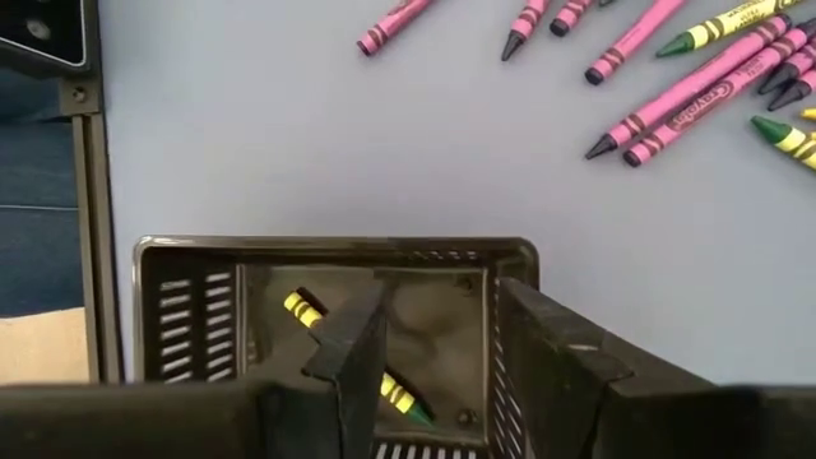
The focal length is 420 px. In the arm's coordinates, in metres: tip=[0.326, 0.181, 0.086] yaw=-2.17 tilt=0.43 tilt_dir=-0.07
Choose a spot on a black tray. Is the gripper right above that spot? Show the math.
Black tray: pixel (191, 313)
Going straight down, the gripper lands at: (470, 269)
Offset right in the picture ~ -0.124 m
Offset up in the picture ~ -0.019 m
Picture right, in the arm's axes = (cos(yaw), sin(yaw)) = (cos(-2.17), sin(-2.17)) = (-0.564, -0.826)
Picture up, in the arm's axes = (-sin(yaw), cos(yaw)) = (0.826, -0.564)
Move = offset right * picture right + offset up * picture up = -0.124 * (-0.564, -0.826) + (-0.019) * (0.826, -0.564) = (0.054, 0.113) m
Target = tip + move = (0.326, 0.181) + (0.054, 0.113) = (0.380, 0.294) m
Distance to move = sqrt(0.054**2 + 0.113**2) = 0.125 m
Lined up (within 0.02 m)? 0.125 >= 0.02, so no
